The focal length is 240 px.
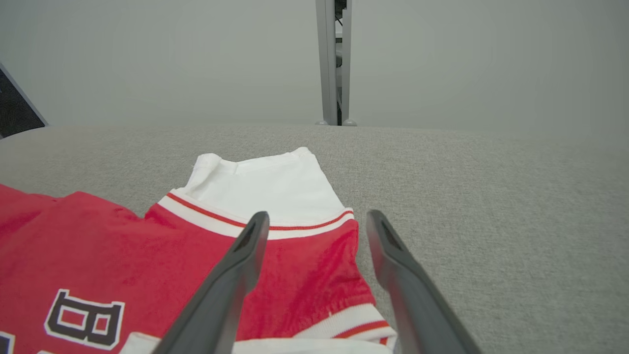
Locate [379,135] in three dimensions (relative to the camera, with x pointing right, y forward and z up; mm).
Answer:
(82, 303, 51)

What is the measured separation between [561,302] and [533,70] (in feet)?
1.58

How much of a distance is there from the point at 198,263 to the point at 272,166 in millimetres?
113

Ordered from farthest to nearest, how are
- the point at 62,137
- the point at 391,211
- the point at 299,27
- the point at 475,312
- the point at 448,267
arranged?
1. the point at 299,27
2. the point at 62,137
3. the point at 391,211
4. the point at 448,267
5. the point at 475,312

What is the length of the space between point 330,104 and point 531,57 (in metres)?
0.38

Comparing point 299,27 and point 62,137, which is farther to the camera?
point 299,27

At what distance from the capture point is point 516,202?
0.20 metres

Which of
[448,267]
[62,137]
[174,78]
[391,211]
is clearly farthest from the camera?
[174,78]

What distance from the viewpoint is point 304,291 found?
134 millimetres

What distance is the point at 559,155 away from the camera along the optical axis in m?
0.26

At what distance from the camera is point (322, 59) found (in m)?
0.51

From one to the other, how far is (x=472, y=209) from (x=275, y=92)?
48.5 centimetres

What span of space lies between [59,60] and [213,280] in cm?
91.5

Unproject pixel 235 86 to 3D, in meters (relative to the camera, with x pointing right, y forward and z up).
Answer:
(-0.184, 0.574, 0.212)

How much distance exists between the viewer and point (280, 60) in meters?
0.52

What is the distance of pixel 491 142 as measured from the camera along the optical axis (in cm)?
28.7

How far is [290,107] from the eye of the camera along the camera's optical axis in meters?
0.59

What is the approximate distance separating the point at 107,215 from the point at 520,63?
63.5 centimetres

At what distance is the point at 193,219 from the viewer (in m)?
0.18

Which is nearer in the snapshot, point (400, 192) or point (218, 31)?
point (400, 192)

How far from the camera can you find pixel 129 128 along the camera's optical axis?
1.188 feet

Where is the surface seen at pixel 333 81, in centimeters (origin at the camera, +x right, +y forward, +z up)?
(4.4, 53.2, 20.8)
